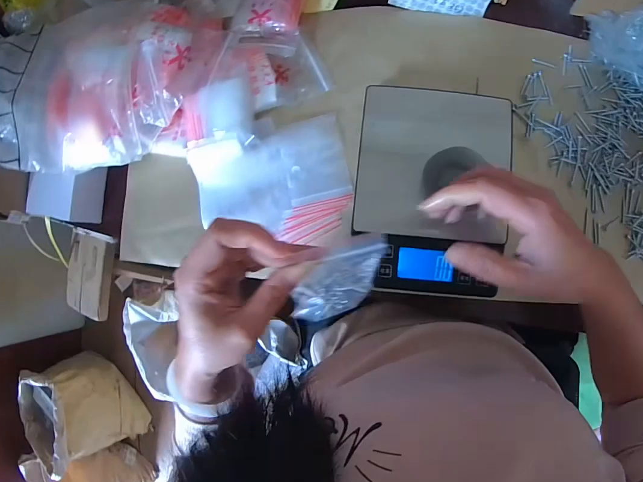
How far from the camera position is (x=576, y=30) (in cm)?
35.4

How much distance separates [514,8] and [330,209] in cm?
36.8

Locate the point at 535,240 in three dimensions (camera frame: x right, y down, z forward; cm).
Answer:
(12.7, 0.0, 19.4)

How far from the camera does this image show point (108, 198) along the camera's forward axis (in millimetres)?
501

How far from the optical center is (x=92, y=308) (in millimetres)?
647

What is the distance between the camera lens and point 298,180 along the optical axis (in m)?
0.422

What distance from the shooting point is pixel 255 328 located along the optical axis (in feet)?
0.729

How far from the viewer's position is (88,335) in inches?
43.13

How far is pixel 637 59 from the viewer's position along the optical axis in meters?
0.304

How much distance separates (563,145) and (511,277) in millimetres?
262

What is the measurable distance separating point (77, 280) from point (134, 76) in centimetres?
50.4

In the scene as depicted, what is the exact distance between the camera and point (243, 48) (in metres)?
0.400

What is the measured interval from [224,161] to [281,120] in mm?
84

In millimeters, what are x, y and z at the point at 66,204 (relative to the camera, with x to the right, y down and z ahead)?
(-372, -50, 437)

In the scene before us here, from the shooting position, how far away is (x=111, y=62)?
0.342 metres

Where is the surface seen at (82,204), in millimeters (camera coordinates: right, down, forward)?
(-354, -52, 459)
